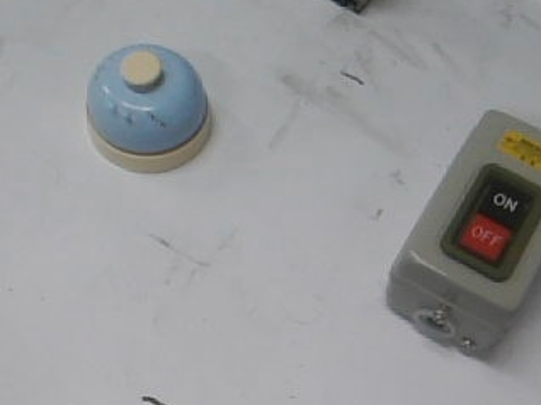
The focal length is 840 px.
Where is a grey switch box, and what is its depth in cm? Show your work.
Location: (473, 254)
Edges: (430, 335), (537, 130)
Size in the image = √((537 - 430)² + (335 - 130)²) = 231 px
Actual size ≈ 10.7 cm
Distance = focal length × actual size / size in the image = 840 × 10.7 / 231 = 38.9 cm
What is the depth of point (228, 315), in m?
0.394
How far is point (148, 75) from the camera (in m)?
0.395
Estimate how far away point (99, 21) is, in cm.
46.2
